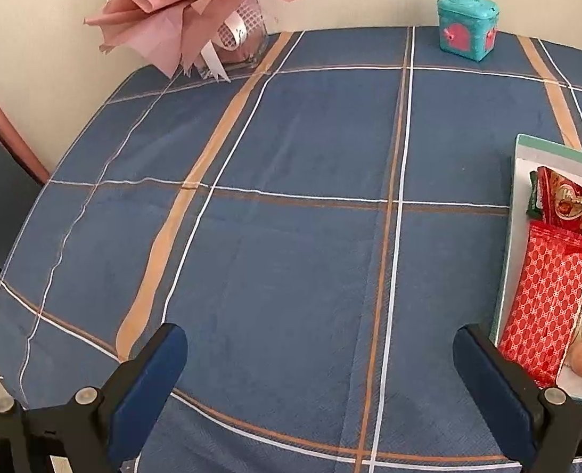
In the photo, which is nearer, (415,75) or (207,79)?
(415,75)

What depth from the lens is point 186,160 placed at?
15.57 inches

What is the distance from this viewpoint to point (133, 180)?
0.407 meters

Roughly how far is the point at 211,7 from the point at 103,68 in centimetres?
55.2

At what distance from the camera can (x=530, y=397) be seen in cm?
5.9

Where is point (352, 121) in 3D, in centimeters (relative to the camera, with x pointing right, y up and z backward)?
(6.9, 13.0, -35.0)

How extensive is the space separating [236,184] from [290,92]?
0.160 metres

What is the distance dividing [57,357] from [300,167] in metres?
0.360

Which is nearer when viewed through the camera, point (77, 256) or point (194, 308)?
point (194, 308)

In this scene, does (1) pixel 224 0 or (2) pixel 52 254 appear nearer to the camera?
(1) pixel 224 0

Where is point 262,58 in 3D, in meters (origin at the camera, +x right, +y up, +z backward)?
(-0.054, 0.301, -0.496)

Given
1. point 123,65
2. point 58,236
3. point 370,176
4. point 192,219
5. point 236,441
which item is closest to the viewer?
point 236,441

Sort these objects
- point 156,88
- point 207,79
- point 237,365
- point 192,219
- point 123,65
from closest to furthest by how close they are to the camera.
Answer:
point 237,365, point 192,219, point 207,79, point 156,88, point 123,65

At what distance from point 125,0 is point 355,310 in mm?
455

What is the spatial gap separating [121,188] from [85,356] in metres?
0.230

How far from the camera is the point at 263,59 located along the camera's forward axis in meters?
0.490

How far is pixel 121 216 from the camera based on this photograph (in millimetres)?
376

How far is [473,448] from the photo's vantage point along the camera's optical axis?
161mm

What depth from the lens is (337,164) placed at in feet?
1.065

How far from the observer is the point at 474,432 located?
16.7 cm

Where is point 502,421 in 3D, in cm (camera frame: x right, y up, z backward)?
(5.6, -5.1, -6.4)

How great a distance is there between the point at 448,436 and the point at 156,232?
336 mm

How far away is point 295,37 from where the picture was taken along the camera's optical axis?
514mm
